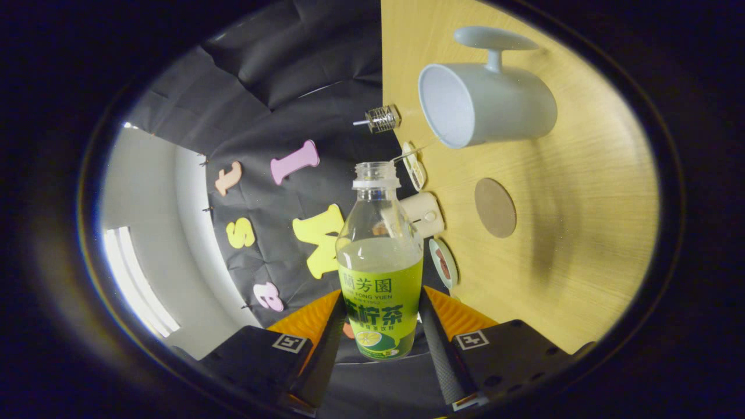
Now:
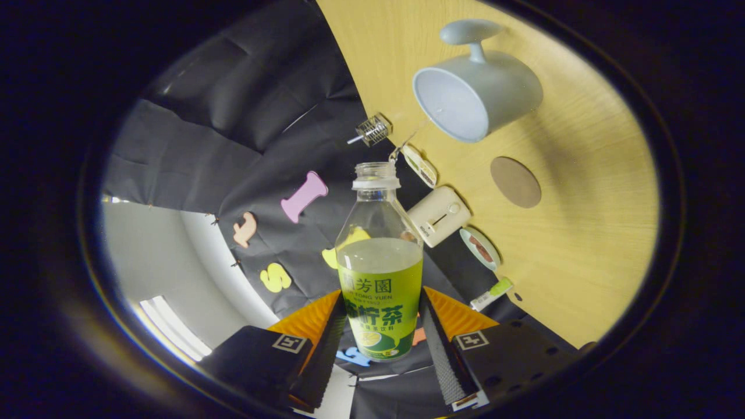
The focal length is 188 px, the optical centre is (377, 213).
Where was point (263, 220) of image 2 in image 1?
[248, 173]
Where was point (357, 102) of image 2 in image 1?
[378, 89]
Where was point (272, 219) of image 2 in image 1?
[257, 175]
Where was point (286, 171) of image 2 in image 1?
[286, 133]
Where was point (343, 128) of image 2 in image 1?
[355, 109]
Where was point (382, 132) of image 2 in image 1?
[389, 123]
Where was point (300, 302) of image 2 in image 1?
[256, 265]
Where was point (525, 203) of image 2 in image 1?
[497, 232]
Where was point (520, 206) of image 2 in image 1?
[491, 233]
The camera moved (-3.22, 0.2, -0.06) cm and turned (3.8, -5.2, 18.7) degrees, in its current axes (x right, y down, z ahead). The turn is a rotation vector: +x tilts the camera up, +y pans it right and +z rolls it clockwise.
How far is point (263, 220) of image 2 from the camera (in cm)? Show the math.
Match in image 1: (248, 173)
Lens distortion: too large to triangulate
Estimated depth ≈ 95.9 cm
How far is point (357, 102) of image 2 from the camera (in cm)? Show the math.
Match in image 1: (378, 89)
Lens distortion: too large to triangulate
Estimated depth ≈ 79.6 cm
